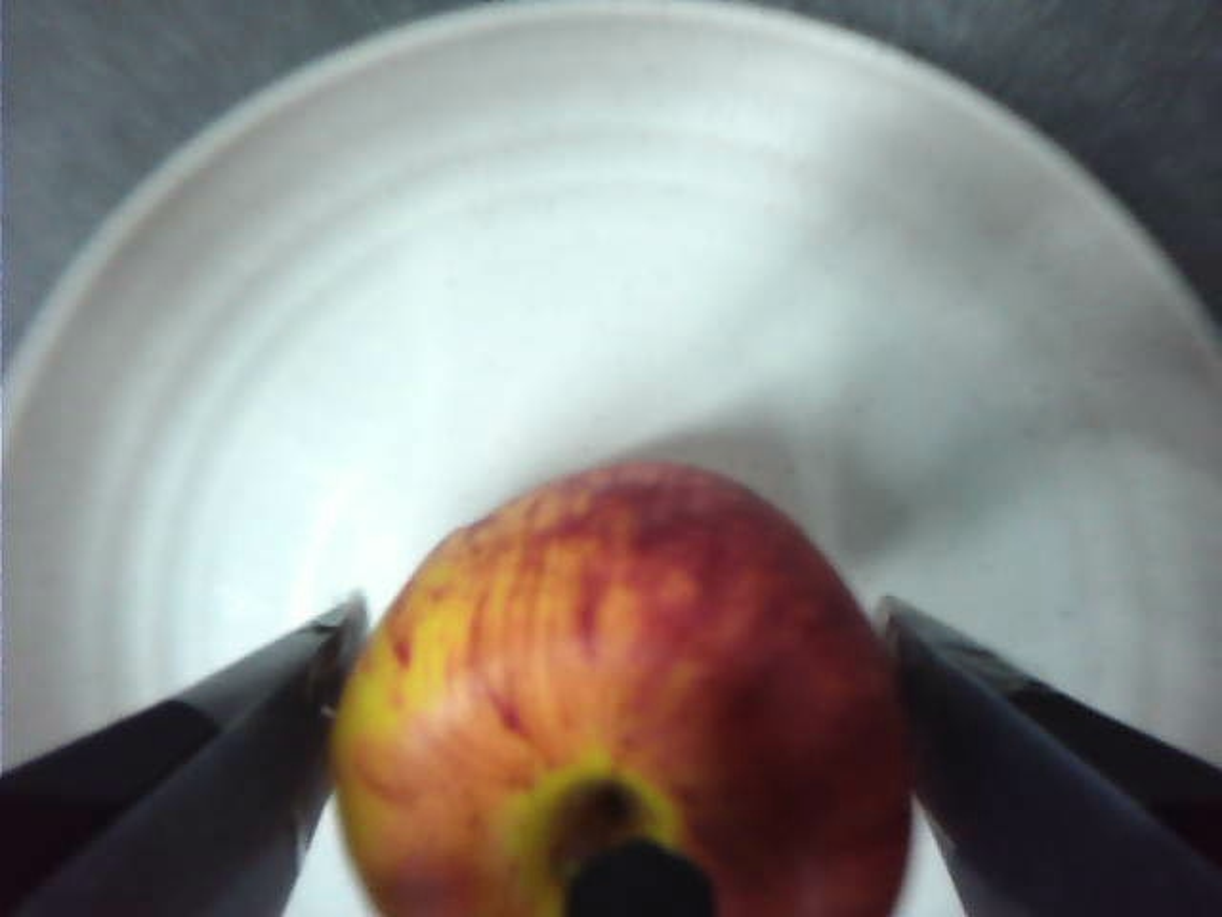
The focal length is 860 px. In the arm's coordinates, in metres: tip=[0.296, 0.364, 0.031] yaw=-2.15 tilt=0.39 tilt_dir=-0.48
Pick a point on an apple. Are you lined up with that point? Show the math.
Apple: at (631, 690)
Where the gripper would land: (625, 622)
Offset right in the image ≈ 0.001 m
Offset up in the image ≈ 0.003 m
Image right, in the arm's axes = (cos(yaw), sin(yaw)) = (cos(-2.15), sin(-2.15)) = (-0.547, -0.837)
Image up, in the arm's axes = (-sin(yaw), cos(yaw)) = (0.837, -0.547)
Move = offset right · image right + offset up · image up = 0.001 · (-0.547, -0.837) + 0.003 · (0.837, -0.547) = (0.002, -0.002) m
Goal = tip + move = (0.296, 0.364) + (0.002, -0.002) = (0.298, 0.362) m
Length of the move = √(0.002² + (-0.002)²) = 0.003 m
Lined up (within 0.02 m)? 0.003 < 0.02, so yes
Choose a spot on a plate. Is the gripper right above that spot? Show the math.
Plate: at (287, 289)
Where the gripper would land: (625, 622)
Offset right in the image ≈ -0.054 m
Offset up in the image ≈ 0.052 m
Image right, in the arm's axes = (cos(yaw), sin(yaw)) = (cos(-2.15), sin(-2.15)) = (-0.547, -0.837)
Image up, in the arm's axes = (-sin(yaw), cos(yaw)) = (0.837, -0.547)
Move = offset right · image right + offset up · image up = -0.054 · (-0.547, -0.837) + 0.052 · (0.837, -0.547) = (0.073, 0.017) m
Goal = tip + move = (0.296, 0.364) + (0.073, 0.017) = (0.369, 0.381) m
Length of the move = √(0.073² + 0.017²) = 0.075 m
Lined up (within 0.02 m)? 0.075 ≥ 0.02, so no
